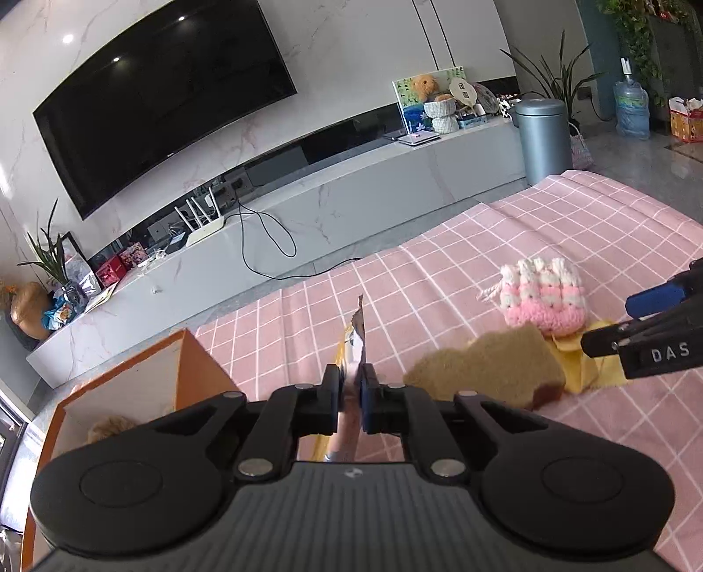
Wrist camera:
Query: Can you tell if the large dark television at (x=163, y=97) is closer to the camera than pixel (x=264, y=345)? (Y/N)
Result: N
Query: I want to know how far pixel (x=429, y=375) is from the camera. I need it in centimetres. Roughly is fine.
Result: About 24 centimetres
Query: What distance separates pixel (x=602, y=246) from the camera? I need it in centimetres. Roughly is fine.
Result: About 32 centimetres
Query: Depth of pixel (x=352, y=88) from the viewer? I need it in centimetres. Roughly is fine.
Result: About 129 centimetres
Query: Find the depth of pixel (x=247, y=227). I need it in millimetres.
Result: About 1283 millimetres
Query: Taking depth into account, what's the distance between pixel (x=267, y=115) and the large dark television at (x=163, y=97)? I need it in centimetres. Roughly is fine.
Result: About 49 centimetres
